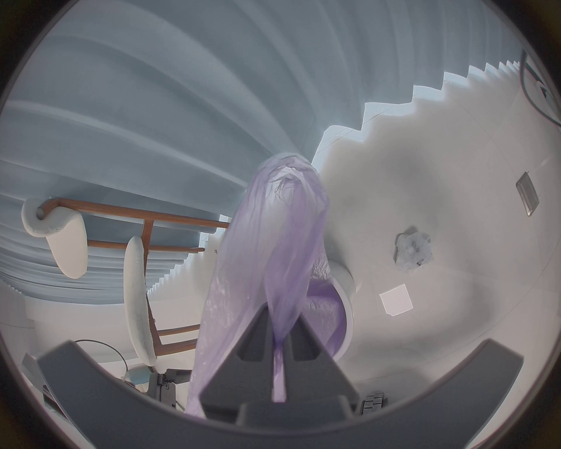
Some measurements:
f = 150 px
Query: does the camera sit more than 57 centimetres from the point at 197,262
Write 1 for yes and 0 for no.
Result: 1
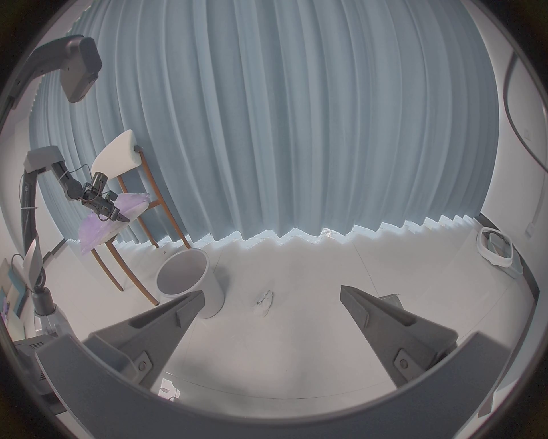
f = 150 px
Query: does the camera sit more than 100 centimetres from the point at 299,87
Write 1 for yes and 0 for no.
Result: 0
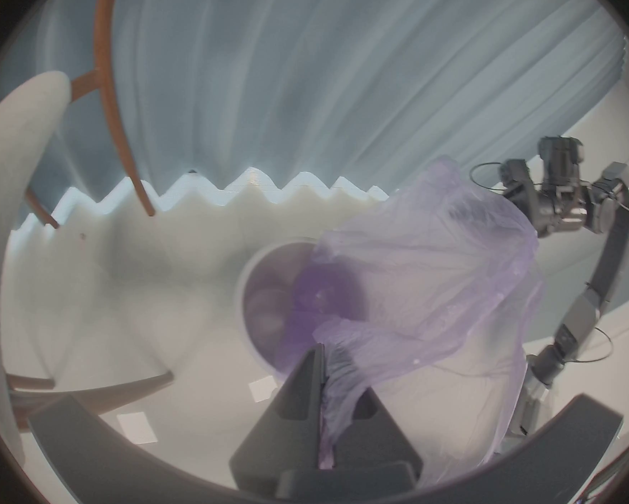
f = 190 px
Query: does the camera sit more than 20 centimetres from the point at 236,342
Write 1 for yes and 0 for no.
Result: 1
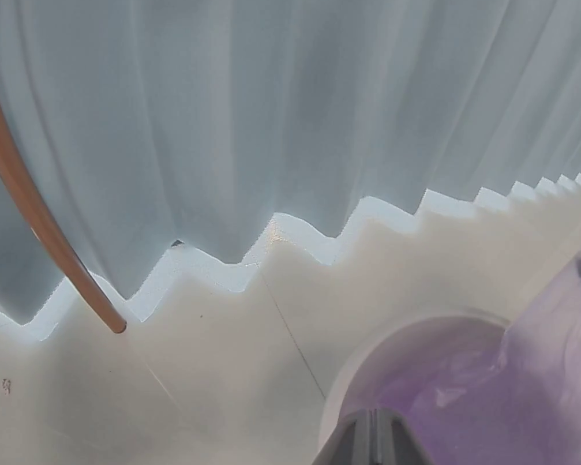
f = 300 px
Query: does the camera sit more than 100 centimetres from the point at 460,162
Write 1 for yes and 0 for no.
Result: 0
